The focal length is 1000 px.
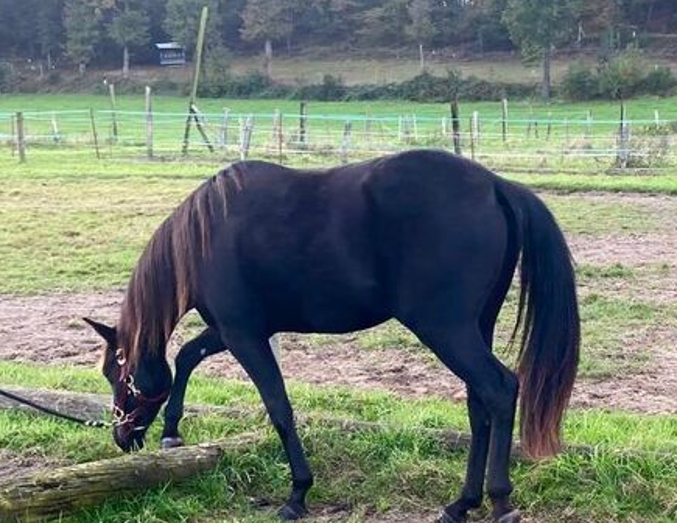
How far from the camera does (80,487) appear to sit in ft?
14.0

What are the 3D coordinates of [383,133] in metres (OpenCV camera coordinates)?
(1.34, -3.82, 29.69)

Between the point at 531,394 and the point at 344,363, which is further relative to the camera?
the point at 344,363

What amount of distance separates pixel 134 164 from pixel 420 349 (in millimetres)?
15720

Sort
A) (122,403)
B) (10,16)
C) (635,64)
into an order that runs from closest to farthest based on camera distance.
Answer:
(122,403), (635,64), (10,16)

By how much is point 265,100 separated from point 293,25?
17.0m

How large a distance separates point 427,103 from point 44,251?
40.3 metres

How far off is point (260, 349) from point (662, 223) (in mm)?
10167

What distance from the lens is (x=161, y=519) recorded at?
14.5ft

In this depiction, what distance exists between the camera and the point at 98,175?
1991 cm

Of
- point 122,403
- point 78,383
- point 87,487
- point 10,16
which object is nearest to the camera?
point 87,487

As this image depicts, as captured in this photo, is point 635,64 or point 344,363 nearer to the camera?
point 344,363

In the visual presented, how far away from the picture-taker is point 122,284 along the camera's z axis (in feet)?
33.2

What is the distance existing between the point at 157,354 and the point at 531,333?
187 cm

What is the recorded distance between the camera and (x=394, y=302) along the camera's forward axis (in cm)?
440

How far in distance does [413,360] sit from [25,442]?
2.99 meters

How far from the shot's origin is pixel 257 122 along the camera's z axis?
3988 cm

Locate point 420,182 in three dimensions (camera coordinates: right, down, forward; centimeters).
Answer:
(36, -34, 435)

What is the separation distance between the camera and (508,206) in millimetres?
4399

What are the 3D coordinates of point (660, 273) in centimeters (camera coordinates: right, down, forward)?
(326, 12, 1022)

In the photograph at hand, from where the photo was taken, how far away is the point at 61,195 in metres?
16.8

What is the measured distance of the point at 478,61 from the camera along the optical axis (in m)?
61.8

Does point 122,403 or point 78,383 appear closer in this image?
point 122,403
